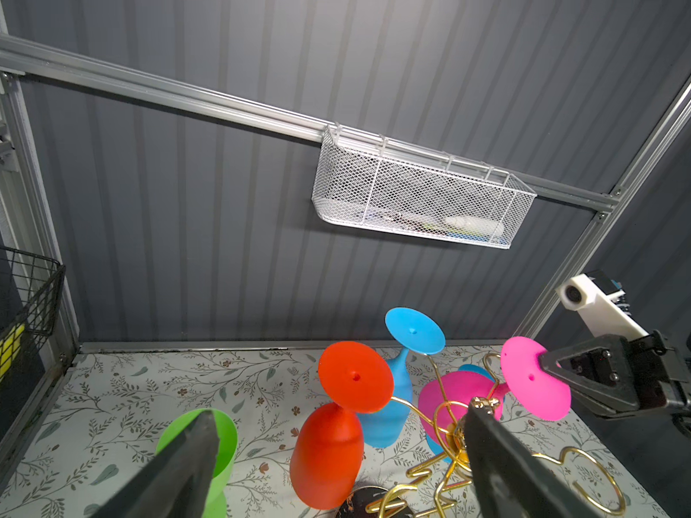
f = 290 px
Query: Could you estimate how far point (99, 209) is from the camera?
A) 3.0 in
B) 5.5 in
C) 18.6 in
D) 10.1 in
Result: C
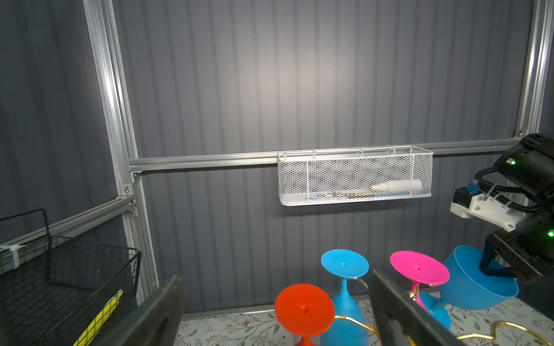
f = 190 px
Query: Could you estimate how far point (361, 125) is from the camera?
A) 10.6 in
B) 23.0 in
Result: B
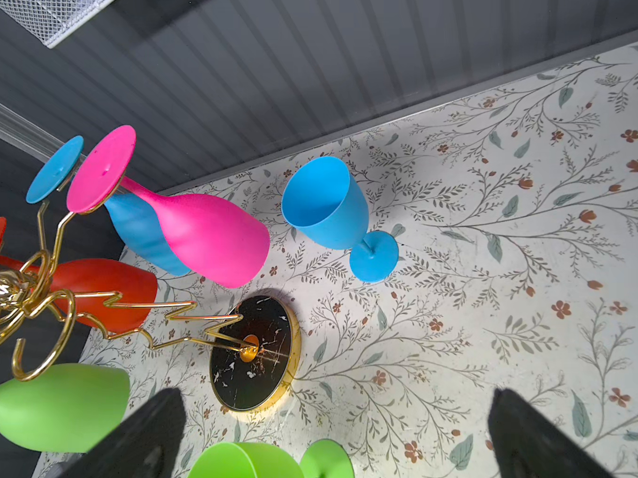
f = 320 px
Query: Could you estimate how far point (201, 35) is from the camera?
A) 19.6 in
B) 11.5 in
Result: A
